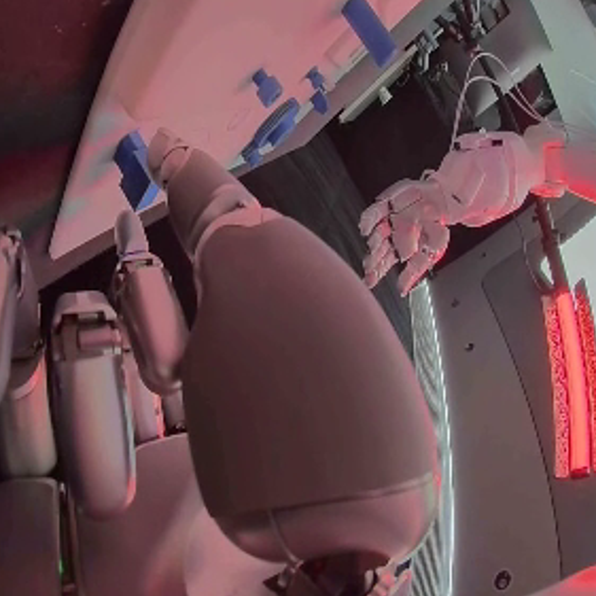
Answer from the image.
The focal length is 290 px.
<question>What is the depth separation between the spot at column 54, row 41 and the spot at column 351, row 47, the farther of the two? [cm]</question>
<answer>Roughly 20.0 cm.</answer>
<question>How far is the spot at column 73, row 30 located from the spot at column 11, row 200? [cm]</question>
<answer>Looks like 6.7 cm.</answer>
<question>how far is the spot at column 54, row 41 from the spot at column 266, row 39 in real life
[cm]</question>
<answer>Close to 8.9 cm.</answer>
